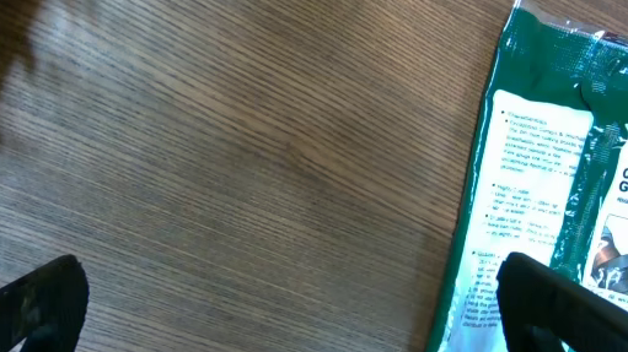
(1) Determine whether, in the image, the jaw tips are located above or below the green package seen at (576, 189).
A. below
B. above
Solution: A
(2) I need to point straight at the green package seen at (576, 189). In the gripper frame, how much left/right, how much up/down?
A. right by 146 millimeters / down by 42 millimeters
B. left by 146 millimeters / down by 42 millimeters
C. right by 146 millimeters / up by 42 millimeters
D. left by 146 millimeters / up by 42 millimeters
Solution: A
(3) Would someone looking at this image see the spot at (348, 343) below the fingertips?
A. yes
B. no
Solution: A
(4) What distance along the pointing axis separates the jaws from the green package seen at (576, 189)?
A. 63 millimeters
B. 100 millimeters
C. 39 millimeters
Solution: B
